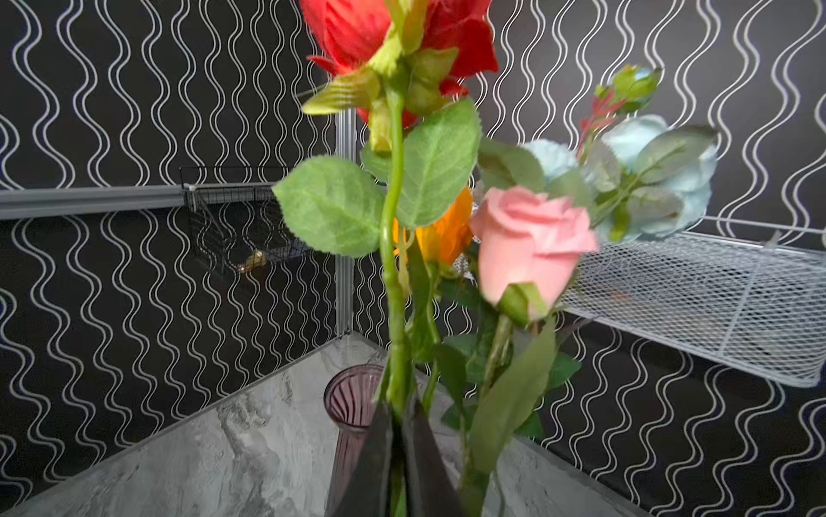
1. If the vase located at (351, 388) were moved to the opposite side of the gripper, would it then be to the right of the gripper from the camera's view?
yes
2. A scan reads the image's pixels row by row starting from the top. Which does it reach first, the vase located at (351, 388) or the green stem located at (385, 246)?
the green stem
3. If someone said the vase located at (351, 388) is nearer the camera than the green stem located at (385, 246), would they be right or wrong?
wrong
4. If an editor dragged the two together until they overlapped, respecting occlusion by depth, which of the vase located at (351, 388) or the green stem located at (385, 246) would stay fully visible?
the green stem
